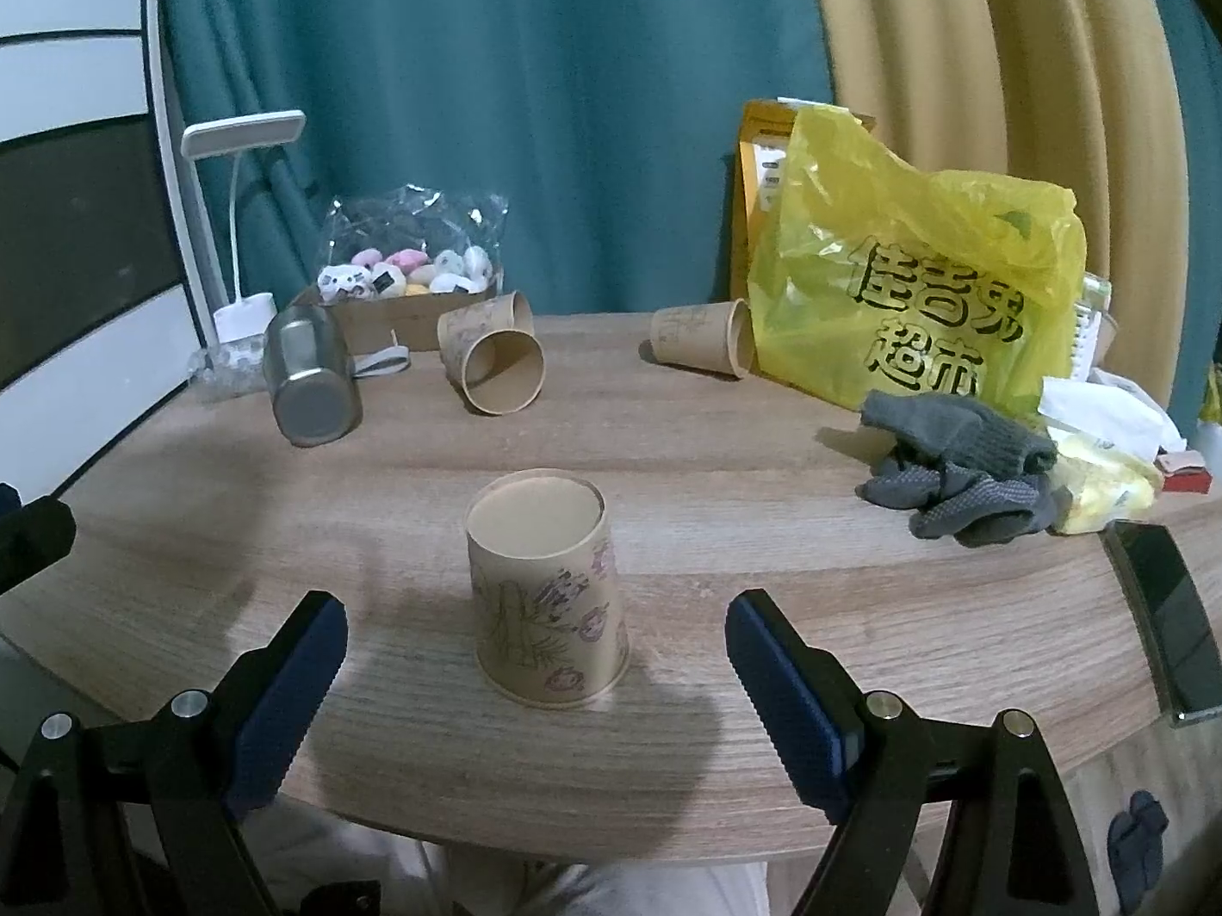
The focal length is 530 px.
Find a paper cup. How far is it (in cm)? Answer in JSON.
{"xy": [545, 589], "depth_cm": 18.1}
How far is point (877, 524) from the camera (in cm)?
27.2
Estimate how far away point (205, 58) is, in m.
0.43
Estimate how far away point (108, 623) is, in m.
0.25
